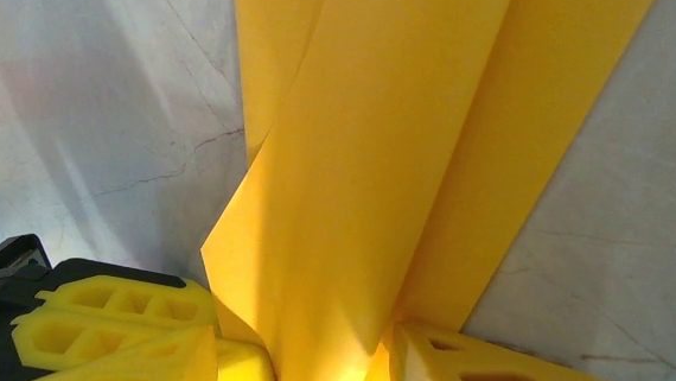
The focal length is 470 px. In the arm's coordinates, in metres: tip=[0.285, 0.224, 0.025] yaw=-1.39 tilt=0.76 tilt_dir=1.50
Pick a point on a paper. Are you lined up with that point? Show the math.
Paper: pixel (395, 148)
Going straight down, the gripper lands at: (323, 334)
Error right in the picture ~ 0.015 m
Error up in the picture ~ 0.042 m
Picture right, in the arm's axes = (cos(yaw), sin(yaw)) = (cos(-1.39), sin(-1.39)) = (0.180, -0.984)
Picture up, in the arm's axes = (-sin(yaw), cos(yaw)) = (0.984, 0.180)
Move = error right * picture right + error up * picture up = 0.015 * (0.180, -0.984) + 0.042 * (0.984, 0.180) = (0.044, -0.007) m
New position = tip + move = (0.285, 0.224) + (0.044, -0.007) = (0.329, 0.217) m
Length of the move = sqrt(0.044**2 + (-0.007)**2) = 0.045 m
Lined up (within 0.02 m)? 0.045 >= 0.02, so no
